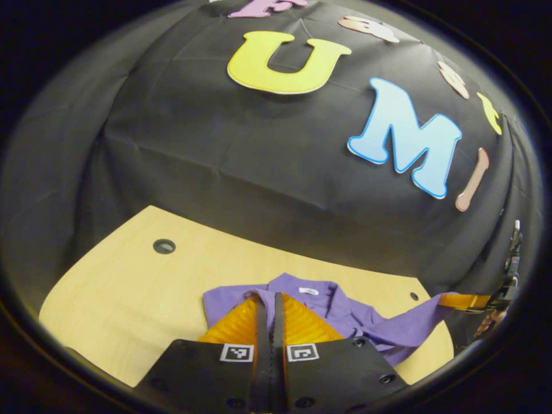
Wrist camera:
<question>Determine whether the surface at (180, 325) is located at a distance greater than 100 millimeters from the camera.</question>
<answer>Yes</answer>
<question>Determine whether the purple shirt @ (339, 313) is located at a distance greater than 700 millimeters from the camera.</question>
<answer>No</answer>
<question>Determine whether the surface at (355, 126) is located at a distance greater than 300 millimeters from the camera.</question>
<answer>Yes</answer>
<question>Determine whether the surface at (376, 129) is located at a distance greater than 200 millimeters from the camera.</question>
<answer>Yes</answer>
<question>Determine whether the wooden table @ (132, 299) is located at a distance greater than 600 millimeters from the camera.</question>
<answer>No</answer>
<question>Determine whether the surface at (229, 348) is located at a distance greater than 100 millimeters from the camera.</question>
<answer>No</answer>
